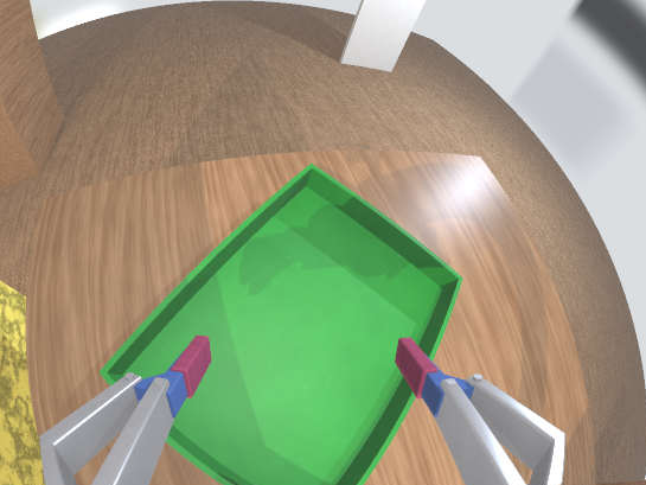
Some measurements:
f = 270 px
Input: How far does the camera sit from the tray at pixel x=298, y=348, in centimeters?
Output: approx. 20.6 cm
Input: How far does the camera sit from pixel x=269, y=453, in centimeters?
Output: approx. 15.8 cm
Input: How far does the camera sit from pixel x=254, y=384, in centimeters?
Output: approx. 18.2 cm
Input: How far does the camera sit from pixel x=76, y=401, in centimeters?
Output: approx. 12.7 cm
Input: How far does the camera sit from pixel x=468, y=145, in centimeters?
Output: approx. 188.1 cm
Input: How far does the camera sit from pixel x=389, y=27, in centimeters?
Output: approx. 175.3 cm
